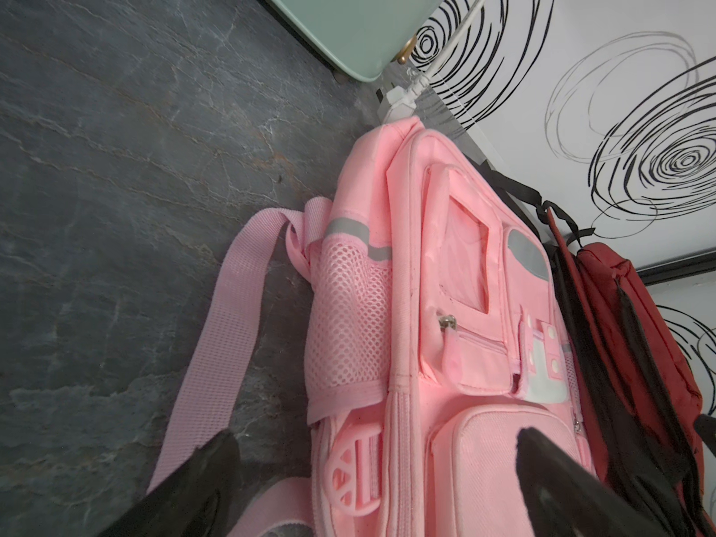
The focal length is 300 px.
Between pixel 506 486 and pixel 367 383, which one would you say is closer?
pixel 367 383

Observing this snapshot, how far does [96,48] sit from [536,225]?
578 mm

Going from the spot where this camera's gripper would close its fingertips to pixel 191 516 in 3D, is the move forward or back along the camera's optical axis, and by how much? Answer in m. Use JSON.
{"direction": "back", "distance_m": 0.021}

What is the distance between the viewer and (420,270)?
0.19 m

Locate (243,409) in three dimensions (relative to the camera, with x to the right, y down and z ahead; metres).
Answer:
(-0.055, 0.065, 0.149)

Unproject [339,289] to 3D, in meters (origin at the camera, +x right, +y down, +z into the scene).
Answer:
(-0.008, 0.010, 0.146)

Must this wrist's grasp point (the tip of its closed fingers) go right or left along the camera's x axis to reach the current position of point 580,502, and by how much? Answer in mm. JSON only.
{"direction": "right", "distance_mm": 43}

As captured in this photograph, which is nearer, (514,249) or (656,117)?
(514,249)

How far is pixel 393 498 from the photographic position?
13.3 centimetres

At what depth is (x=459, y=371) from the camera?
6.44 inches

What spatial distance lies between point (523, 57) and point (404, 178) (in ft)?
1.25

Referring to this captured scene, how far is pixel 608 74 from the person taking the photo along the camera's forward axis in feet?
1.36

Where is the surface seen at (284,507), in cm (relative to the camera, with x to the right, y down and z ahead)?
(-3.2, 10.0, 13.5)

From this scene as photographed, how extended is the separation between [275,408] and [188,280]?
0.243ft

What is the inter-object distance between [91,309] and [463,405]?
0.20 meters

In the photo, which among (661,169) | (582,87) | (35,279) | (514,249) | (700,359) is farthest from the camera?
(700,359)

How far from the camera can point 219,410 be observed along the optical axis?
0.14m

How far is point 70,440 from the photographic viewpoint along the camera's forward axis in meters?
0.11

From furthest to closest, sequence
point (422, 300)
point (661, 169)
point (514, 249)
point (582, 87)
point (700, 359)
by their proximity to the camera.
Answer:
point (700, 359)
point (661, 169)
point (582, 87)
point (514, 249)
point (422, 300)

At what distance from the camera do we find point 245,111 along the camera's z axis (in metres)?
0.20

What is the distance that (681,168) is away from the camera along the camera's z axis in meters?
0.51

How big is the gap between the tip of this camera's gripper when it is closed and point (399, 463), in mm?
57

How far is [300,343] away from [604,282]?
0.43 meters

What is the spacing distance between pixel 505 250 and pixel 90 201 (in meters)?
0.29

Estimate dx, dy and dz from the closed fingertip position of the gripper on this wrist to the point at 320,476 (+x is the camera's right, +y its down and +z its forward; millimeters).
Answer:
(-22, 31, 33)

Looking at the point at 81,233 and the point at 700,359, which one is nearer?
the point at 81,233

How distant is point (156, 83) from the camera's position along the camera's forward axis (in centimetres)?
17.0
